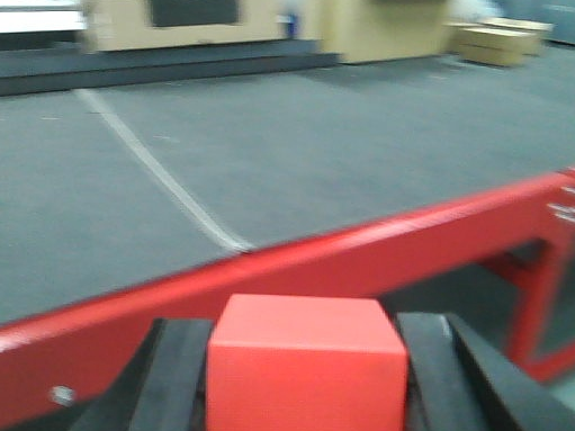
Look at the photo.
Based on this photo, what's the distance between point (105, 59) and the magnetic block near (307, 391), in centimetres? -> Best guess: 144.2 centimetres.
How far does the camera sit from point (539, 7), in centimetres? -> About 281.7 centimetres.
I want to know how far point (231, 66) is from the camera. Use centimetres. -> Approximately 159.9 centimetres.
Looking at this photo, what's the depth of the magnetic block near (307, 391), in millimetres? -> About 96 millimetres.
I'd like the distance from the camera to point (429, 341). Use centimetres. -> I'd estimate 10.1 centimetres.
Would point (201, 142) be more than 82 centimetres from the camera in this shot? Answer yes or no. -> Yes
